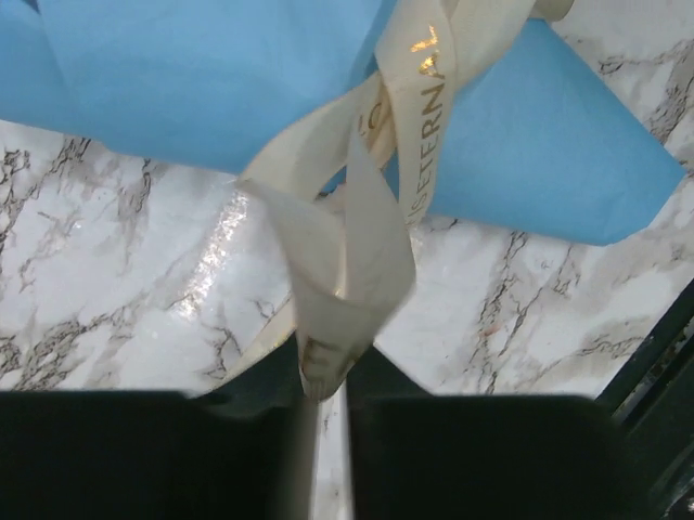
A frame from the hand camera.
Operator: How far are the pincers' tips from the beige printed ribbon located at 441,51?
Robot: approx. 9.4 centimetres
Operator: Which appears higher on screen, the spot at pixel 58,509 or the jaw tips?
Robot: the jaw tips
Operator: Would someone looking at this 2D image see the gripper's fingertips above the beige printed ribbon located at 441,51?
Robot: no
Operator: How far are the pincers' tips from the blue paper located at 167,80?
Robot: approx. 9.4 centimetres
